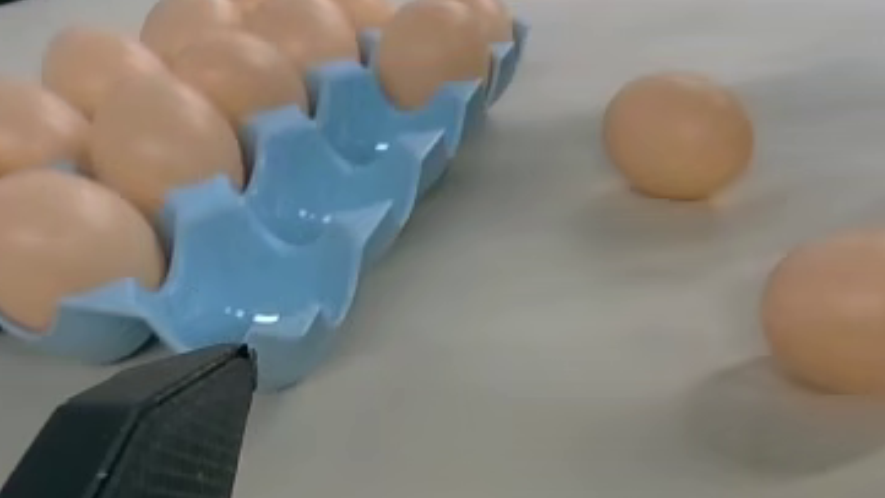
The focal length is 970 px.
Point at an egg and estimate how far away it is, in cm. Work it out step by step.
Position in the image: (52, 236)
Opposite edges: (31, 173), (78, 294)
Span in pixels = sqrt((78 - 31)^2 + (294 - 173)^2) = 130 px
True span: about 3.2 cm
Depth = focal length * true span / span in pixels = 970 * 3.2 / 130 = 23.9 cm
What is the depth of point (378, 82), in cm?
33.4
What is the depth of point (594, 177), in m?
0.329
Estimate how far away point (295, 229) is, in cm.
26.0
